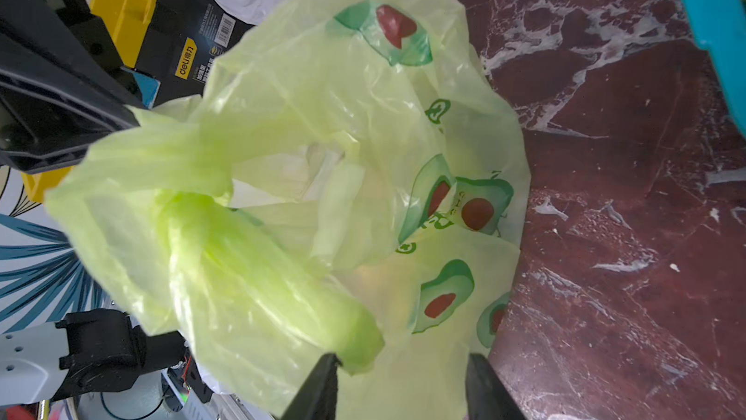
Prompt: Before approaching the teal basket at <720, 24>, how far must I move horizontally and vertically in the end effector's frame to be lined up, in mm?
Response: Shift 138 mm right and 88 mm up.

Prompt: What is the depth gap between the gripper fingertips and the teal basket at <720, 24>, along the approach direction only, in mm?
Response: It's 90 mm.

